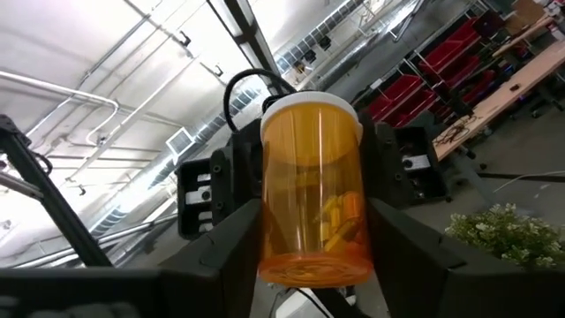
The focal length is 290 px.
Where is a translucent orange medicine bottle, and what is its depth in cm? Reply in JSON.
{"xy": [316, 256], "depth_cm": 8.4}
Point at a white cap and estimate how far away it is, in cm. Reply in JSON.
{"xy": [301, 97], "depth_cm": 11.0}
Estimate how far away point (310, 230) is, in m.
0.09
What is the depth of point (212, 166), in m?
0.20
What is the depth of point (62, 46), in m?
2.10
